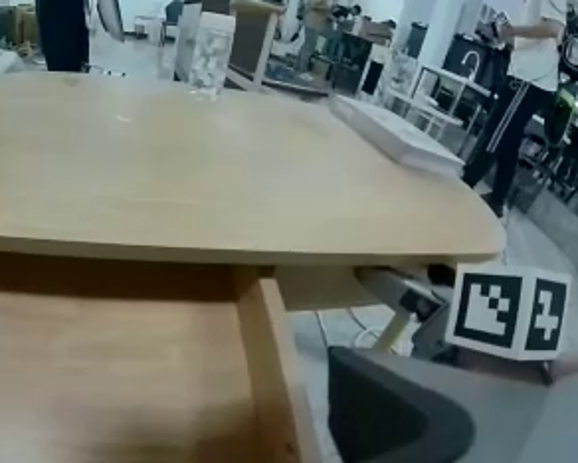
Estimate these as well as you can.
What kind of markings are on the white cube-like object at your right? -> It has black square markers with blocky white patterns inside them.
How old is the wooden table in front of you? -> I can't tell how old the table is just from what I see.
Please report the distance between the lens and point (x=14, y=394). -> 14.8 cm
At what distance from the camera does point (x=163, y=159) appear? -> 27.8 cm
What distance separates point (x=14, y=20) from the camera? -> 205.9 cm
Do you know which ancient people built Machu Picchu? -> Machu Picchu was built by the Inca in the 15th century.
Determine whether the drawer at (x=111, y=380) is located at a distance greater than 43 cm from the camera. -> No
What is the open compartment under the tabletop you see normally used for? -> Storing things
